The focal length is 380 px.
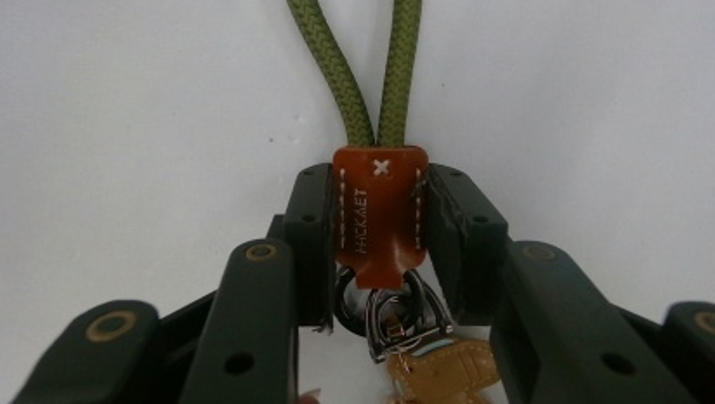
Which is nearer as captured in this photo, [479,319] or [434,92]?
[479,319]

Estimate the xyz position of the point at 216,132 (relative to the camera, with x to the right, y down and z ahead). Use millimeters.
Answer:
(-39, -19, 103)

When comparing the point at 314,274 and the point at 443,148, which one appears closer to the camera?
the point at 314,274

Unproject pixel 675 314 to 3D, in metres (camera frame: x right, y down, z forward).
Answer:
(0.052, 0.018, 0.061)

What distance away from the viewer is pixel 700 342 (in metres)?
0.057

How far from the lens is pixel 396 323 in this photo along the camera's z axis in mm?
114

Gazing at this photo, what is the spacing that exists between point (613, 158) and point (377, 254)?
0.078 metres

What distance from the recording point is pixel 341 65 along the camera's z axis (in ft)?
0.317

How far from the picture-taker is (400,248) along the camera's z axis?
9.5 centimetres

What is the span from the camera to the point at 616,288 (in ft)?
0.402

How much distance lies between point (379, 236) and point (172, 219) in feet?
0.199

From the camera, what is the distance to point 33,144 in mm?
101

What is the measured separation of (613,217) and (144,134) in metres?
0.140

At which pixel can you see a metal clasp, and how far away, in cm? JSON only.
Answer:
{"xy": [396, 312], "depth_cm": 11.3}

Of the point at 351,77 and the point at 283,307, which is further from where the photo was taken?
the point at 351,77

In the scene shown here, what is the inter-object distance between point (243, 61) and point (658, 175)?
0.414 feet

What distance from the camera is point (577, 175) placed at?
11.2cm

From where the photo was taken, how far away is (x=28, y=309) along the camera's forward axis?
112mm
